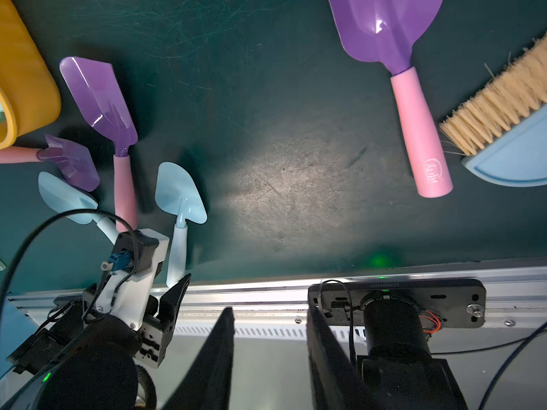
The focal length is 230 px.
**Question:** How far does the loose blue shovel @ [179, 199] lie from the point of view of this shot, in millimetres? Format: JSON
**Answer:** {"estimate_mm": 292}

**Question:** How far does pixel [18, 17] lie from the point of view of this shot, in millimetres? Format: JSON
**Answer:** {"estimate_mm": 216}

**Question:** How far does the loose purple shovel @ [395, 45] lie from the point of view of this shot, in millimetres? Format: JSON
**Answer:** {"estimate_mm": 172}

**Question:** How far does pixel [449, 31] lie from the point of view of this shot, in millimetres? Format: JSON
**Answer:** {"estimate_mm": 169}

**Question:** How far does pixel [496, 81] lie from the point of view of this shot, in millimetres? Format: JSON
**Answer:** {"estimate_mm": 174}

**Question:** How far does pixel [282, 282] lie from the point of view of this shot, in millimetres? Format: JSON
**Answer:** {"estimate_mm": 339}

